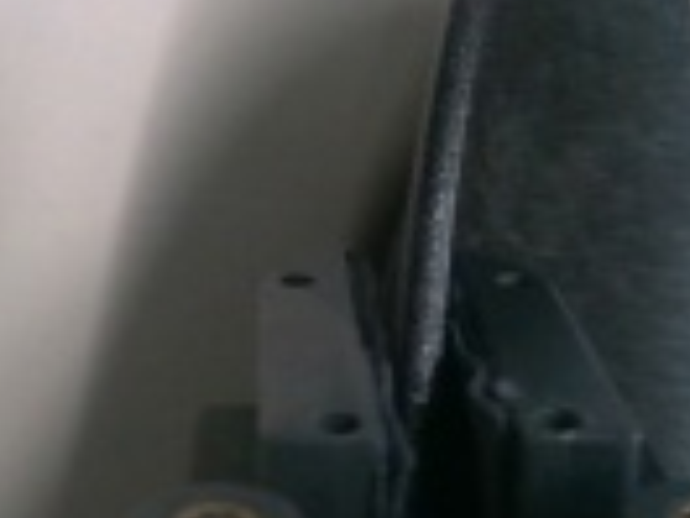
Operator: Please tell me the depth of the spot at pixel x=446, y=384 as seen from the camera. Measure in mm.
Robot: 96 mm
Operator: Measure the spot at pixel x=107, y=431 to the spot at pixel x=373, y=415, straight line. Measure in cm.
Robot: 4.6 cm
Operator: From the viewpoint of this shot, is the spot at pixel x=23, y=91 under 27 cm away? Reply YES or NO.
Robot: YES
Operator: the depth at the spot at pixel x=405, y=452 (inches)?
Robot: 3.5 in
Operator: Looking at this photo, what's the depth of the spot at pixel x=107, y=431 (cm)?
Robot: 12.1 cm
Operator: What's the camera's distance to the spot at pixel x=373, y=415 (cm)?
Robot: 8.5 cm
